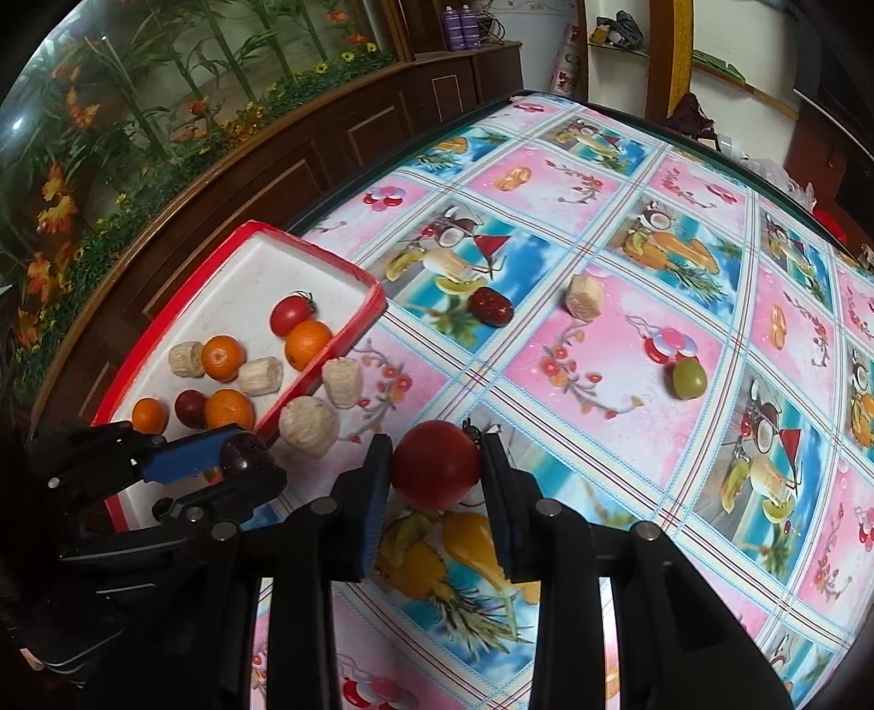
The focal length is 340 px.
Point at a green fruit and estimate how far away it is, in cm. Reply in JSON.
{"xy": [690, 378], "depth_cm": 15.4}
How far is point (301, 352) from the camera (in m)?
0.197
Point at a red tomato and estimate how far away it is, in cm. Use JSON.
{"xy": [295, 309], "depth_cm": 21.9}
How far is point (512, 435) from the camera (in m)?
0.181
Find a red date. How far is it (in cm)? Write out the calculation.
Position in the image: (486, 304)
Endpoints: (471, 295), (510, 319)
Span in pixels = √((510 - 471)² + (319 - 295)²) = 46 px
Real span ≈ 3.0 cm
Distance = focal length × real span / span in pixels = 340 × 3.0 / 46 = 22.2 cm
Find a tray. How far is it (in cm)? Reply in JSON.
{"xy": [232, 294], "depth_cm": 27.6}
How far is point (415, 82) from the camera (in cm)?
92.5
